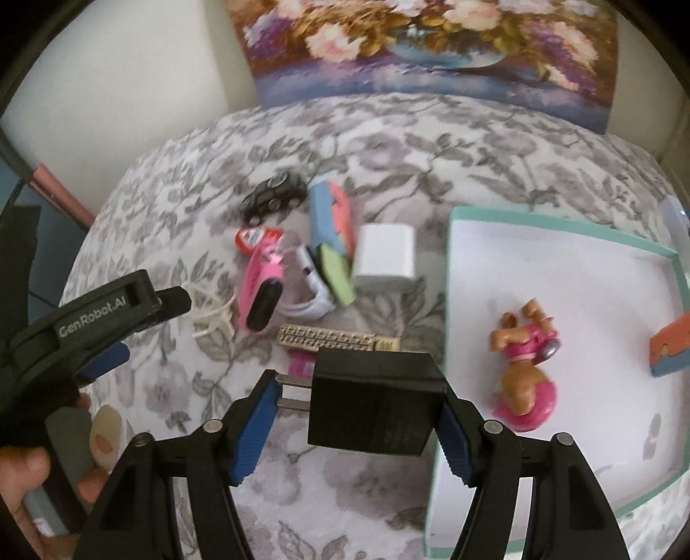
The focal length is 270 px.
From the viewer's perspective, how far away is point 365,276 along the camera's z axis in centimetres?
17.3

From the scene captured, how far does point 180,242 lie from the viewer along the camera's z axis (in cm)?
26.5

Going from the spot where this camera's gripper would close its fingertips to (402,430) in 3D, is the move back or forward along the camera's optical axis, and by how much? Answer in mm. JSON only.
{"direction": "back", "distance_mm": 34}

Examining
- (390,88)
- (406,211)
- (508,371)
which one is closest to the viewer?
(508,371)

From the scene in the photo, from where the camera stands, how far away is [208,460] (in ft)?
0.186

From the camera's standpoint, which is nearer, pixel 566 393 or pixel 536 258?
pixel 566 393

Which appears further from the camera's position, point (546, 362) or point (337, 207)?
point (337, 207)

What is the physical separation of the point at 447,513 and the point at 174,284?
0.322m

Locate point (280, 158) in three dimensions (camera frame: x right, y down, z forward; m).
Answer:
(-0.083, -0.175, 0.279)

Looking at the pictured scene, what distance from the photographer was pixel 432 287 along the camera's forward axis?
0.184 metres

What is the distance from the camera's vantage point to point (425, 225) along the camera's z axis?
0.203m

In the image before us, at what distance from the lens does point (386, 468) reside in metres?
0.146

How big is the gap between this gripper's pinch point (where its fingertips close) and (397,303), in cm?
7.4

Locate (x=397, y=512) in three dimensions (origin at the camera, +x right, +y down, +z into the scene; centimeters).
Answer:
(3.1, 13.7, 13.2)

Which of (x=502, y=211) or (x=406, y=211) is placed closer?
(x=502, y=211)

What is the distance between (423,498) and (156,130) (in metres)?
0.878

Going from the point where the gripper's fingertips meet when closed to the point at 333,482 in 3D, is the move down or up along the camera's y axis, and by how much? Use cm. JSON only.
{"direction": "down", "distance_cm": 8.3}

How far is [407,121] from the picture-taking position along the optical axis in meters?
0.262

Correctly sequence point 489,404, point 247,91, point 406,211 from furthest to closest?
1. point 247,91
2. point 406,211
3. point 489,404

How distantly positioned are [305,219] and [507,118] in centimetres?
30.2

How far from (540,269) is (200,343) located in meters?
0.292

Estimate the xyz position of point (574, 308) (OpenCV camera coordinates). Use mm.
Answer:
(172, 4, 150)

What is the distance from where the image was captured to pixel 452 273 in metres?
0.181

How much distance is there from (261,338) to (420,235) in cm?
14.8

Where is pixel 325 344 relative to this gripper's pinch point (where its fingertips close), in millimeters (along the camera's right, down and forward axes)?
(-17, -10, 37)

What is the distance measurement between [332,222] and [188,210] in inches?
9.28

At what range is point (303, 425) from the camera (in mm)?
167
